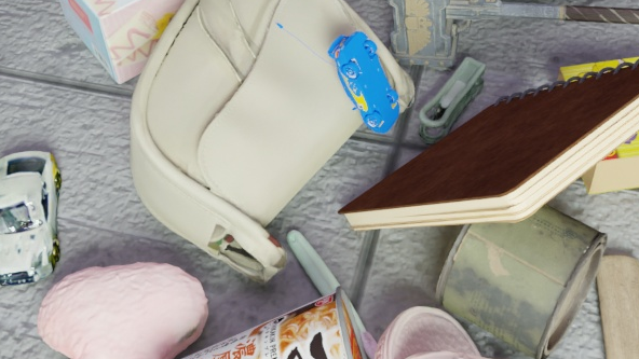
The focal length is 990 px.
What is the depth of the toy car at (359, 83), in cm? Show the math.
Opposite edges: (338, 35), (388, 131)
Real size: about 7.6 cm
Apparent size = sqrt((388 - 338)^2 + (131 - 35)^2) = 108 px
Depth = focal length * real size / apparent size = 990 * 7.6 / 108 = 69.7 cm
